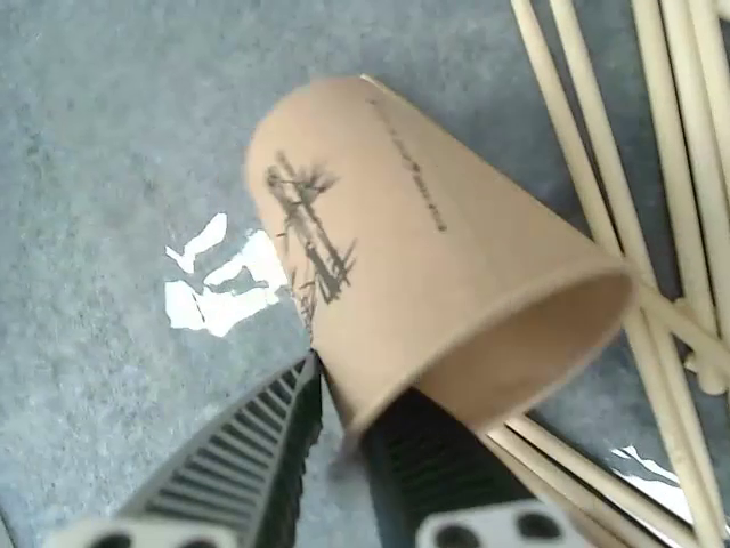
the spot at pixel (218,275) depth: 22 centimetres
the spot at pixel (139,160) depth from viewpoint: 24 centimetres
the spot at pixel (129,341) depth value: 24 centimetres
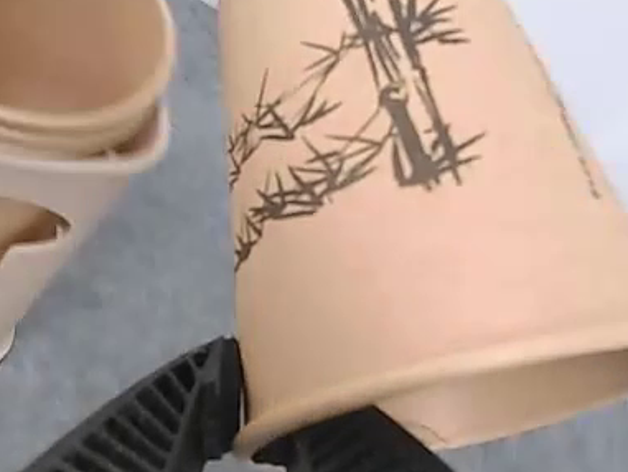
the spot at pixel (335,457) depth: 10 centimetres
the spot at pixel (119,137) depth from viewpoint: 20 centimetres
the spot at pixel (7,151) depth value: 18 centimetres
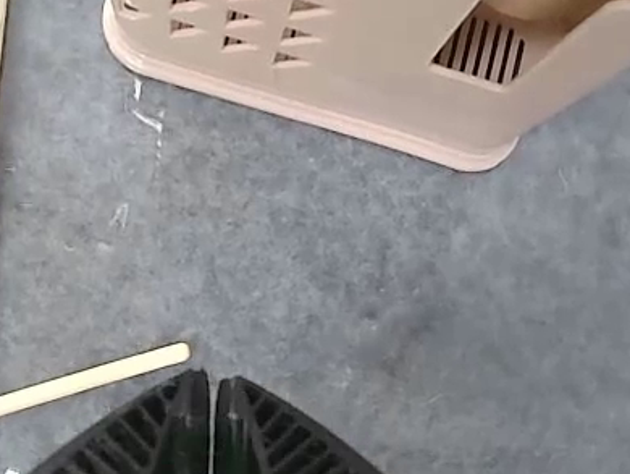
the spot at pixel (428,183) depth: 25 centimetres
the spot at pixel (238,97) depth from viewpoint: 24 centimetres
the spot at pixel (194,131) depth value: 24 centimetres
